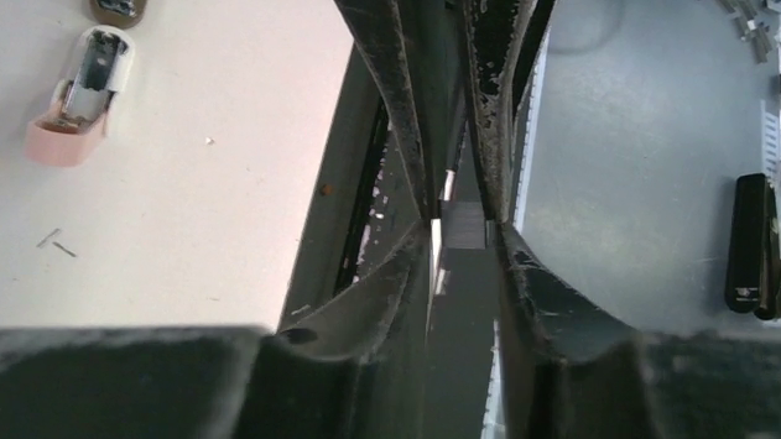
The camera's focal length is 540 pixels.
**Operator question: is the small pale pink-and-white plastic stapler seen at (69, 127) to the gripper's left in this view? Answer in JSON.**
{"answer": true}

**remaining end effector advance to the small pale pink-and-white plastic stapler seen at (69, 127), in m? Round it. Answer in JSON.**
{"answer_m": 0.09}

